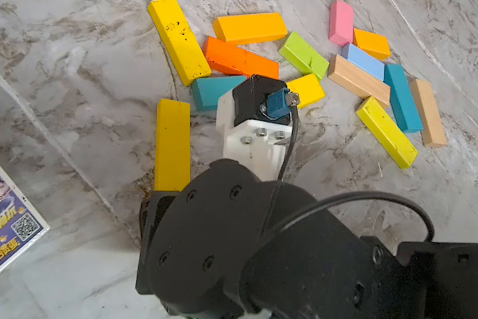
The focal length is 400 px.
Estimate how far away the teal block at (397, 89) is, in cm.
49.9
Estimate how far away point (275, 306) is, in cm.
13.1
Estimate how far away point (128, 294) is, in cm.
32.2
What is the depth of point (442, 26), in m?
0.664
